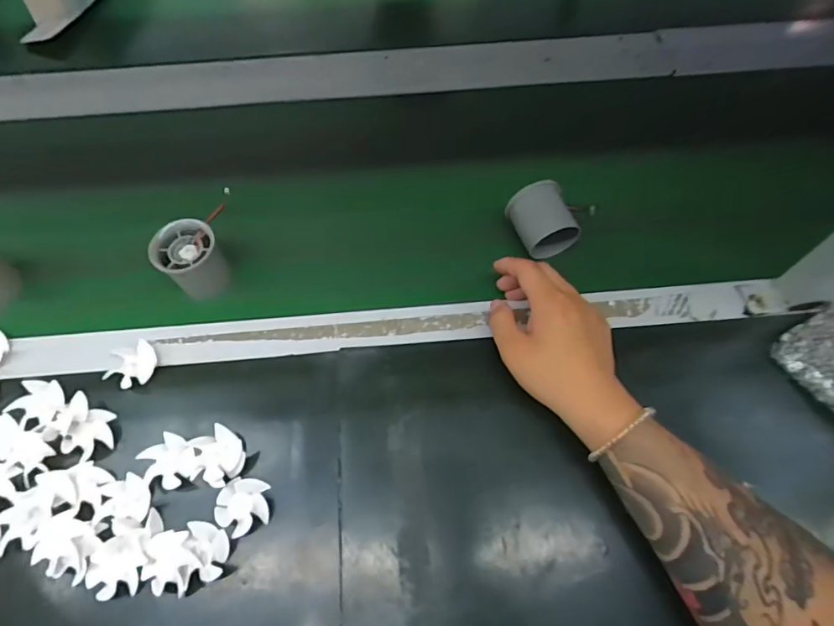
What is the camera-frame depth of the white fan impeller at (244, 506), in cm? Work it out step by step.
Opposite edges: (239, 477), (239, 537)
Real size across the view ≈ 4.7 cm
Size in the image = 537 − 477 = 60 px
Focal length ≈ 470 px
Distance from the camera = focal length × real size ÷ size in the image = 470 × 4.7 ÷ 60 = 36.8 cm
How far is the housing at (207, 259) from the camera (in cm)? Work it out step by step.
Opposite edges: (171, 222), (205, 299)
Real size across the view ≈ 8.0 cm
Size in the image = √((205 − 171)² + (299 − 222)²) = 84 px
Distance from the camera = focal length × real size ÷ size in the image = 470 × 8.0 ÷ 84 = 44.8 cm
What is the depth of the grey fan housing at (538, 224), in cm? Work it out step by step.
Opposite edges: (524, 187), (562, 251)
Real size across the view ≈ 7.1 cm
Size in the image = √((562 − 524)² + (251 − 187)²) = 74 px
Distance from the camera = focal length × real size ÷ size in the image = 470 × 7.1 ÷ 74 = 45.1 cm
